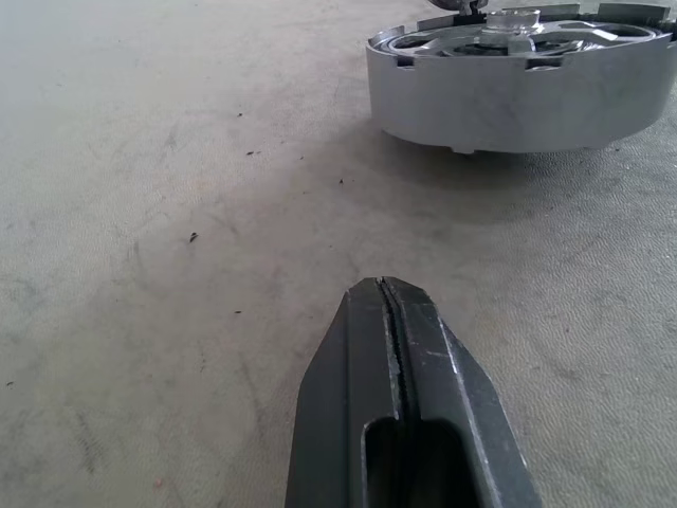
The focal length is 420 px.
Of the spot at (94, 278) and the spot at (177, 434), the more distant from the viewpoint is the spot at (94, 278).
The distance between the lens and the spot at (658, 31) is 12.2 cm.
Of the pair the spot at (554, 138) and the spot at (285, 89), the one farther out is the spot at (285, 89).
